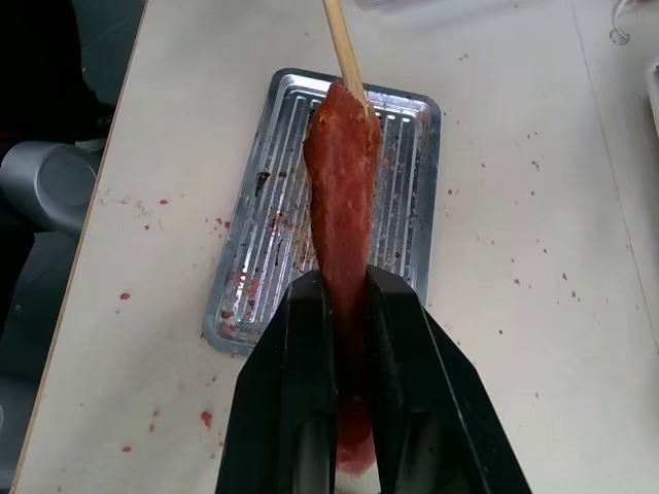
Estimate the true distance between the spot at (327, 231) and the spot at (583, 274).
About 274 millimeters
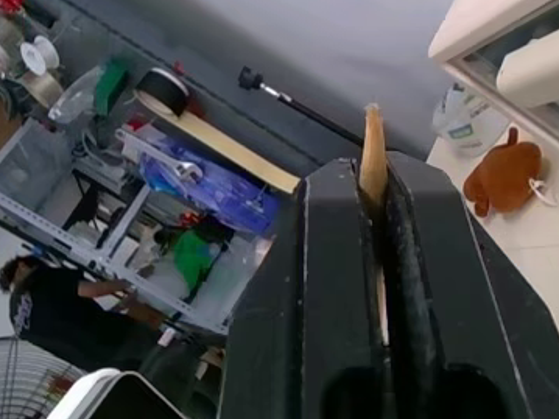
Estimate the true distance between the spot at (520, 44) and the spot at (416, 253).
About 303 millimeters
